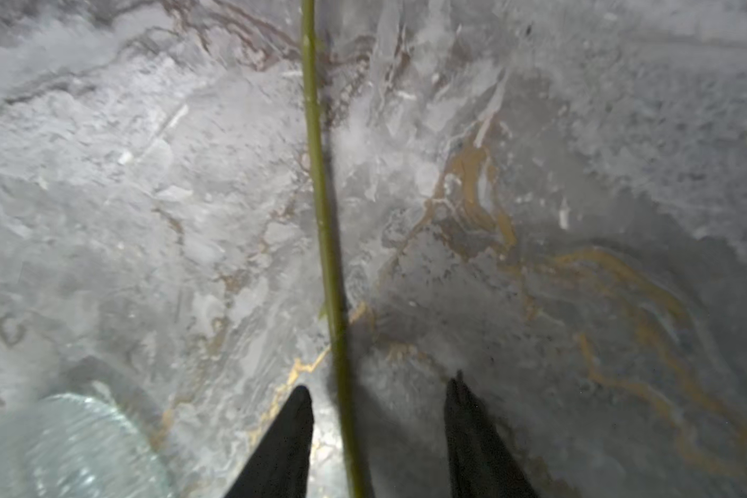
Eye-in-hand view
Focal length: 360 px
Q1. How far does the arm still need to advance before the fingertips are even with the loose stem at (320,180)?
A1. Around 4.1 centimeters.

Q2. Right or left: which way to slide the gripper toward the loose stem at (320,180)?
A2. Left.

Q3. camera view, up or down, to get the fingers pointed at the loose stem at (320,180)
A3. Up.

